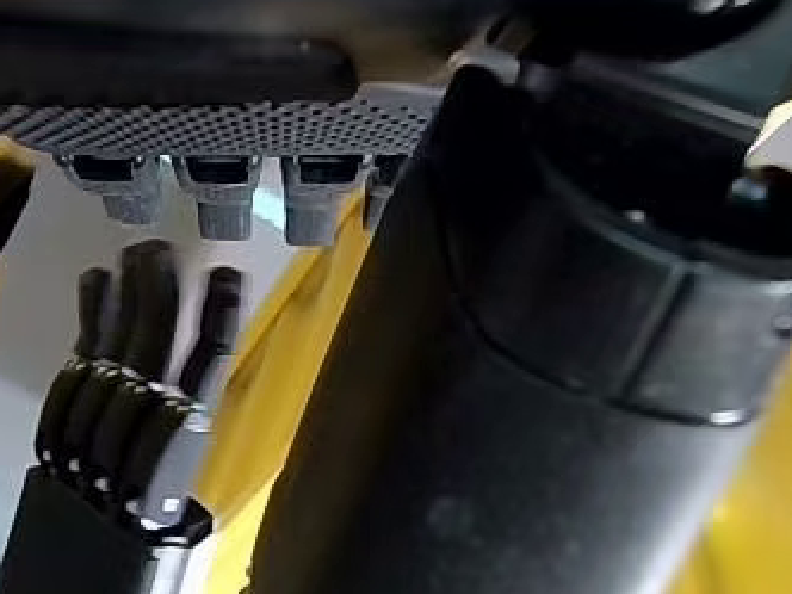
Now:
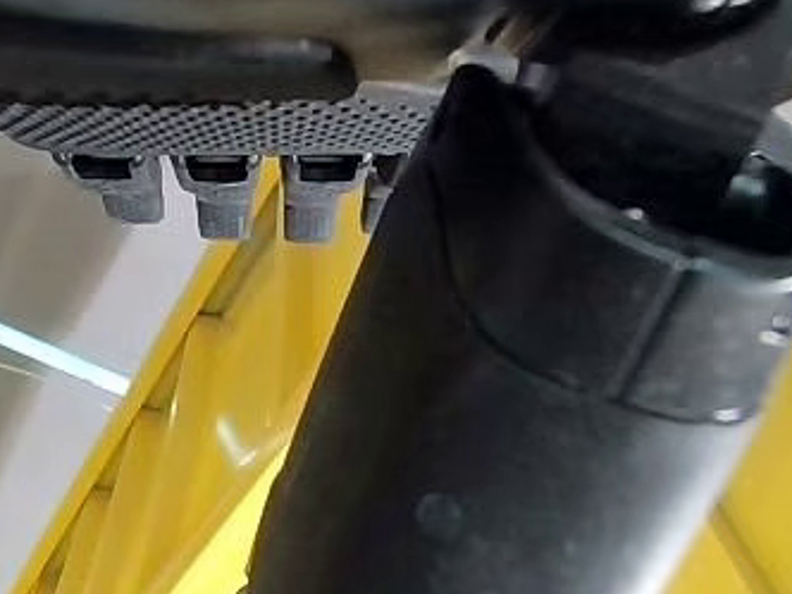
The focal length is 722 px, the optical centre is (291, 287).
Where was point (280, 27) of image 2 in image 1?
on the gripper
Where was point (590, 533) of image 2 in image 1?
on the gripper
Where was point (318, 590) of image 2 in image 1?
on the gripper
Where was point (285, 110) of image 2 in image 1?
on the gripper
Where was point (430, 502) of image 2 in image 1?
on the gripper
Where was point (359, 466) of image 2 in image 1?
on the gripper
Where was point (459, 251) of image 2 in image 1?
on the gripper
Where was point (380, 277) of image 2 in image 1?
on the gripper
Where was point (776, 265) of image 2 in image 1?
on the gripper
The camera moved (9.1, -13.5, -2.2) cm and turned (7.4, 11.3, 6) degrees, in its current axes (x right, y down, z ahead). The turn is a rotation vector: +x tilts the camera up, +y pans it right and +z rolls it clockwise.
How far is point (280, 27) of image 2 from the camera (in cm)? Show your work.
Match in image 1: it moves with the camera, so can't triangulate
Depth by eye ≈ 5.5 cm
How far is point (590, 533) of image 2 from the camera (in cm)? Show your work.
Match in image 1: it moves with the camera, so can't triangulate
Depth by eye ≈ 6.3 cm
